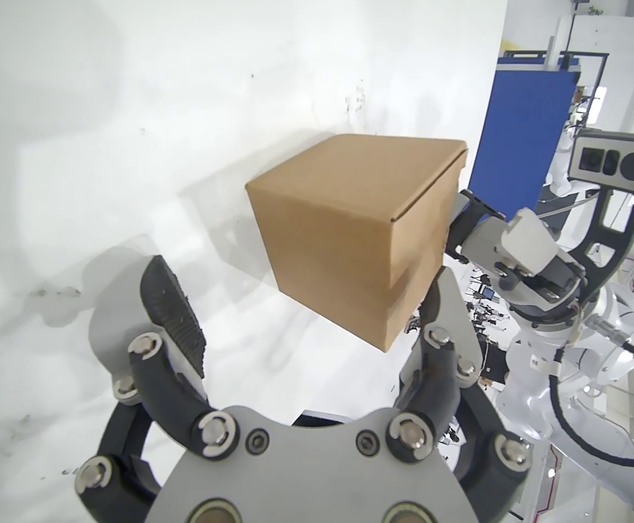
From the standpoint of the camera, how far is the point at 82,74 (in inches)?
2.73

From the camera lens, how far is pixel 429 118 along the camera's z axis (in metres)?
0.273

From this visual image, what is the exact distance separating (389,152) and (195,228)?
97 millimetres

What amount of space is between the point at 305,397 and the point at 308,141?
243 mm

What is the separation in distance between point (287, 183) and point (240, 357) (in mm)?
118

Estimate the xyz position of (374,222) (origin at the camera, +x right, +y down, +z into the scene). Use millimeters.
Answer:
(19, -13, 86)

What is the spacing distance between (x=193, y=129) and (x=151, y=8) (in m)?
0.038

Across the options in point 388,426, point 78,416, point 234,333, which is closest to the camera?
point 388,426

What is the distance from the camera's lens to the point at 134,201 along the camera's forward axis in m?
0.093

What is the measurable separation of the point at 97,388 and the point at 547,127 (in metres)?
1.152

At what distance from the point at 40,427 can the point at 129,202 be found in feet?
0.312

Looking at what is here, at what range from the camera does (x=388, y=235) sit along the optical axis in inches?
3.38

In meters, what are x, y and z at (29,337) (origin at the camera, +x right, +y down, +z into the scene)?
(-0.097, 0.026, 0.079)

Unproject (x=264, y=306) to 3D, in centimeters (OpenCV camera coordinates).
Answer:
(-3.5, 3.0, 17.2)

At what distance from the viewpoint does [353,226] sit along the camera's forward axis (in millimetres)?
92

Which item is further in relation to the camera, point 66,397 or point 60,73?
point 66,397

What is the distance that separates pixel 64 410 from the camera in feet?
0.315

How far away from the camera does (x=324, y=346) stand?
26.5cm

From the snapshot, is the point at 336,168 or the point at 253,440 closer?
the point at 253,440

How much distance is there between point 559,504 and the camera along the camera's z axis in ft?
12.812

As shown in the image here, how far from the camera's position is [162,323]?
0.084m

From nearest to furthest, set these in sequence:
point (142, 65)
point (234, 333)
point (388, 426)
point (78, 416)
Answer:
point (388, 426) < point (142, 65) < point (78, 416) < point (234, 333)

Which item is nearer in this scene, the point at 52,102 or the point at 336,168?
the point at 52,102
